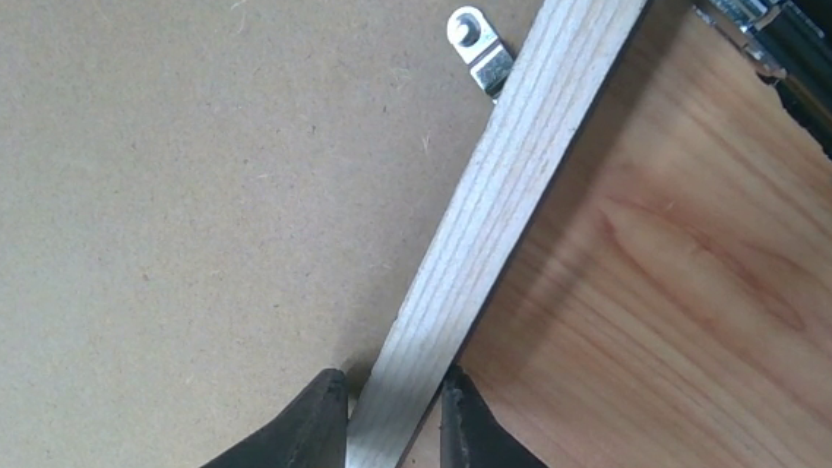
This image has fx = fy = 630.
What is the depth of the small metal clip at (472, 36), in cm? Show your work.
True size: about 1.7 cm
Edge pixels: (455, 10), (503, 84)
Apparent size = sqrt((503 - 455)^2 + (84 - 10)^2) = 88 px
Depth = focal length * true size / apparent size = 630 * 1.7 / 88 = 12.2 cm
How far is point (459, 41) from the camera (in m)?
0.12
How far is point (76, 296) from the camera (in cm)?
17.6
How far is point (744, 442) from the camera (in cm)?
13.6
